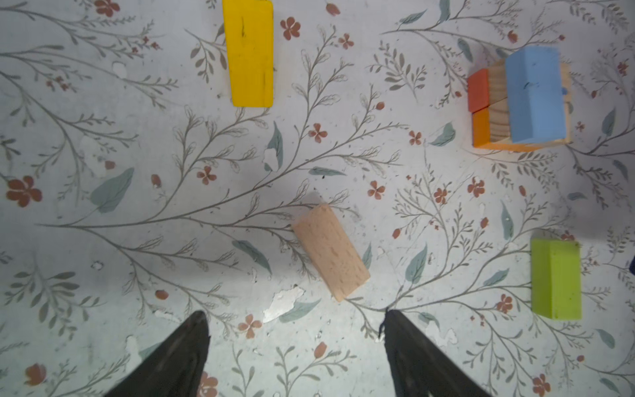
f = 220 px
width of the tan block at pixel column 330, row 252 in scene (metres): 0.030
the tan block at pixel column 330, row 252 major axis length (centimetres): 6.1
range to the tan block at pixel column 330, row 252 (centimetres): 15.4
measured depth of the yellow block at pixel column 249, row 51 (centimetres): 14.3
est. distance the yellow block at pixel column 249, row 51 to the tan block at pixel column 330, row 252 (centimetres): 13.5
